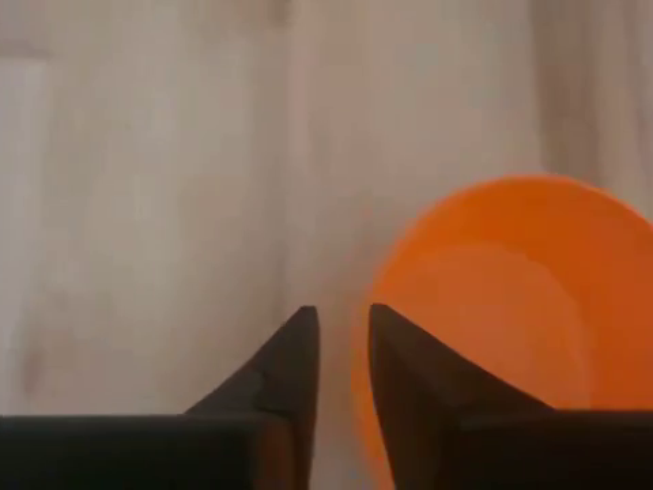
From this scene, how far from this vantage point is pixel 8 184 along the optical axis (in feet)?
0.51

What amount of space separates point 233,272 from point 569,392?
133 mm

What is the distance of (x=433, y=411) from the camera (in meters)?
0.07

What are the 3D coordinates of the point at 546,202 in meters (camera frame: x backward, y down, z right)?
(-0.141, -0.013, 0.068)

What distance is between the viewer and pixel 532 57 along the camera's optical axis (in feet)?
0.65

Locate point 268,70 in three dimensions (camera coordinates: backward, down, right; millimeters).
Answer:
(-178, -71, -24)

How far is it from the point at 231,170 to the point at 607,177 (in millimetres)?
159

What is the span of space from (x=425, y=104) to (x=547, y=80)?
0.06 m

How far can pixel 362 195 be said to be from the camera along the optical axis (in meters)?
0.18

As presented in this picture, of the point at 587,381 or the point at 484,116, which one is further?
the point at 484,116

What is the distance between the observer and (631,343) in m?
0.16

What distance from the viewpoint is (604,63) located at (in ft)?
0.67

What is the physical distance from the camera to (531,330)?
0.17 metres

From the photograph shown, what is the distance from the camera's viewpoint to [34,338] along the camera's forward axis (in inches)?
5.83

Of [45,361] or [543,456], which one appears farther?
[45,361]

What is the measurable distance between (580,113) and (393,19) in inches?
3.59

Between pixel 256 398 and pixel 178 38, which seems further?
pixel 178 38

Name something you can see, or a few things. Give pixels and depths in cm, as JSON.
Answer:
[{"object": "orange mini bowl", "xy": [540, 327], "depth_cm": 16.9}]
